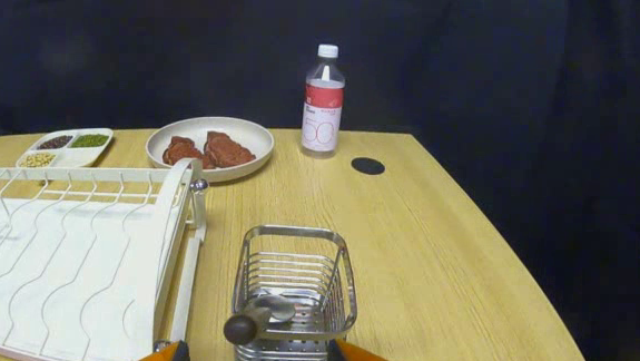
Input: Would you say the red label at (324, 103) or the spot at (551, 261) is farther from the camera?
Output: spot at (551, 261)
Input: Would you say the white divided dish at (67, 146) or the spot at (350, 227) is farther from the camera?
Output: white divided dish at (67, 146)
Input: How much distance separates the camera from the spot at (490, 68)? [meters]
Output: 0.67
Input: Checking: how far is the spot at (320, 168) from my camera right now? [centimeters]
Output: 53
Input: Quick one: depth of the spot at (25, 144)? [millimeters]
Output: 514
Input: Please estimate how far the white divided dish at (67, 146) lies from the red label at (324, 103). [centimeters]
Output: 42
